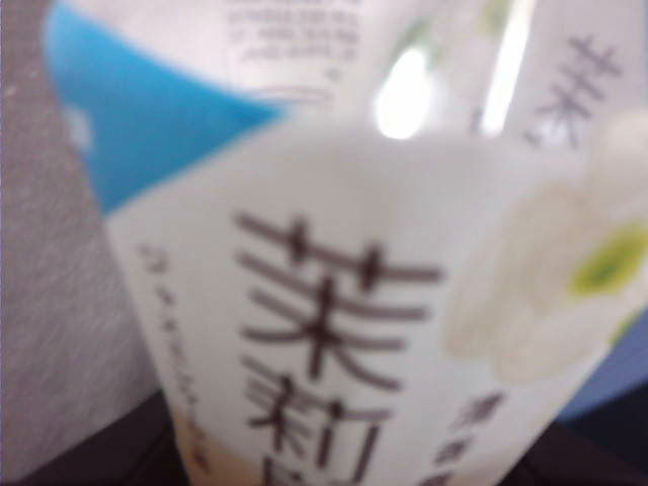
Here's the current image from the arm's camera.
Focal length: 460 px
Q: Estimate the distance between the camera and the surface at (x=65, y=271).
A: The depth is 9.5 in.
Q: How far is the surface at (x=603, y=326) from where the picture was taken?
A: Somewhere near 3.1 in.
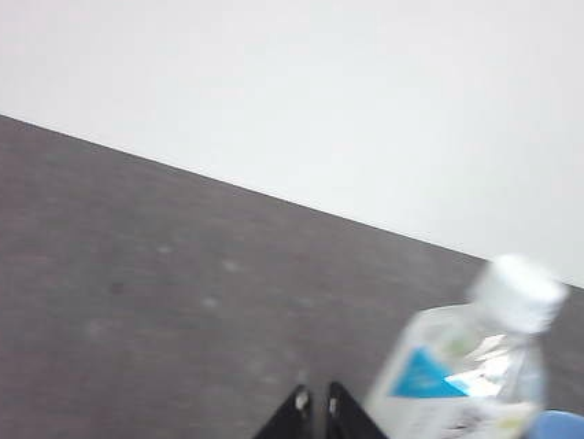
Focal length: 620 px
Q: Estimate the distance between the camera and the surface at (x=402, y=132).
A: The depth is 30.2 in.
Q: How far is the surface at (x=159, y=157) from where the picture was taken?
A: Somewhere near 29.8 in.
